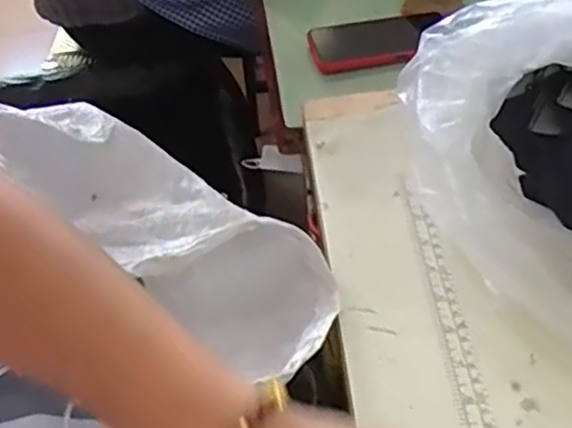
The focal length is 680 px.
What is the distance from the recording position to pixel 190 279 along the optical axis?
1.702 feet

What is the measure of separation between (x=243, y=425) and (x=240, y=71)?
2.781 feet

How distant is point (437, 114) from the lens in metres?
0.478

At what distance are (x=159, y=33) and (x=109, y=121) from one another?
43.4 centimetres

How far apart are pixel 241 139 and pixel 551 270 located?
1.886 ft

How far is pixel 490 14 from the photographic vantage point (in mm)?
501

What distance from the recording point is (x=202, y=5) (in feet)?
3.383

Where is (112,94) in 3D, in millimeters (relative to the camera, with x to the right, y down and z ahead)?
(-277, -190, 1070)

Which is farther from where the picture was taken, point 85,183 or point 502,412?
point 85,183

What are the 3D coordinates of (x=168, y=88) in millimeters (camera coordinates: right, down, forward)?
(-181, -193, 1035)

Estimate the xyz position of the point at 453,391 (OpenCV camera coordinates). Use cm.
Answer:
(10.5, 11.1, 43.5)

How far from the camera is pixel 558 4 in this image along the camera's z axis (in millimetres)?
463

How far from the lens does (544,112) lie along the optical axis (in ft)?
1.642

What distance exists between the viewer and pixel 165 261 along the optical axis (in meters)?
0.523

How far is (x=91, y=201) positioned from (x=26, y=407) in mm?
181

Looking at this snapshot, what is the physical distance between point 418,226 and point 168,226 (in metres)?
0.204

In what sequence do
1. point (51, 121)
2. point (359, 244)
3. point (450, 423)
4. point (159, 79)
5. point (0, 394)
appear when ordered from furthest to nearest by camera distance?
point (159, 79) → point (51, 121) → point (0, 394) → point (359, 244) → point (450, 423)

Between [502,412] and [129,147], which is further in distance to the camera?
[129,147]

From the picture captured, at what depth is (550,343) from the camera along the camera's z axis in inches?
17.79

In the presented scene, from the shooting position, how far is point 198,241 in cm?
52.0

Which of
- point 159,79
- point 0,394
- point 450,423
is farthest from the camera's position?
point 159,79

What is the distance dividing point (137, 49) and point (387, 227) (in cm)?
66.4

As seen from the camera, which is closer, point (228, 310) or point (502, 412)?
point (502, 412)
